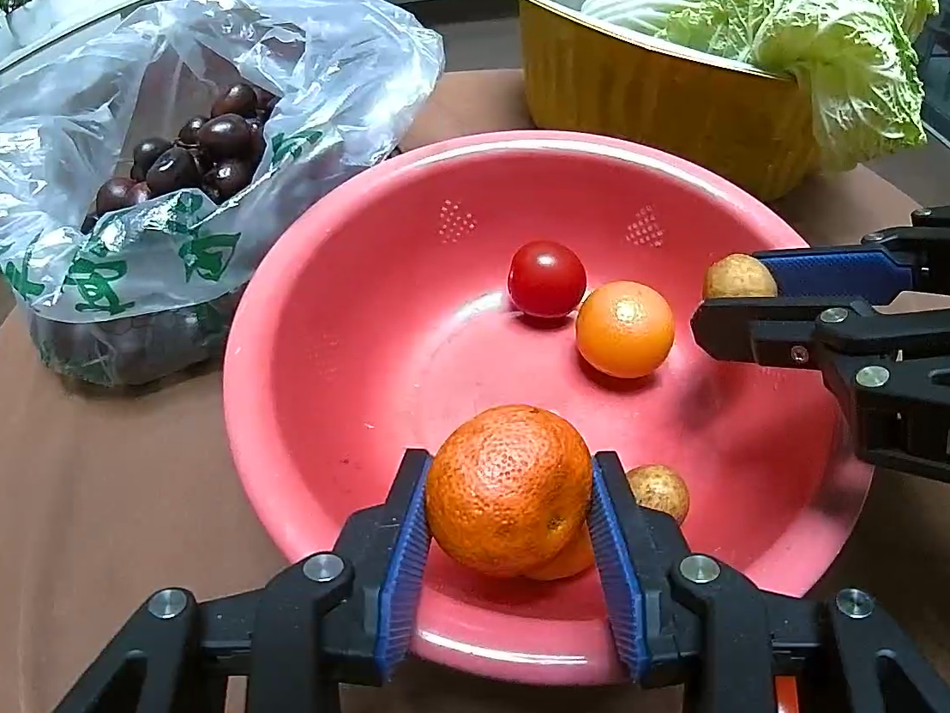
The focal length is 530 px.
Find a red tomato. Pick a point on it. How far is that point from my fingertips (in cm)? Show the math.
Where the fingertips would meet: pixel (508, 472), depth ≈ 13.1 cm
Red tomato: pixel (545, 278), depth ≈ 20.2 cm
Ahead = object depth − fingertip depth = 20.2 − 13.1 = 7.1 cm
Right of the fingertips ≈ 1.4 cm
Down from the fingertips ≈ -5.6 cm
Distance = √(ahead² + right² + down²) = √(7.1² + 1.4² + (-5.6)²) = 9.2 cm
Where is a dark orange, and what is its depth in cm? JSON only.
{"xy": [509, 488], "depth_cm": 9.6}
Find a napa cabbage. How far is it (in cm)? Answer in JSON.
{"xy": [809, 8], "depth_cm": 15.5}
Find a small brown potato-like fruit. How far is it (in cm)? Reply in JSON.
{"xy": [738, 278], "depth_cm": 14.7}
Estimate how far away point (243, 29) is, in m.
0.23
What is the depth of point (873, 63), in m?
0.15
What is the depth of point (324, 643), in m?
0.06
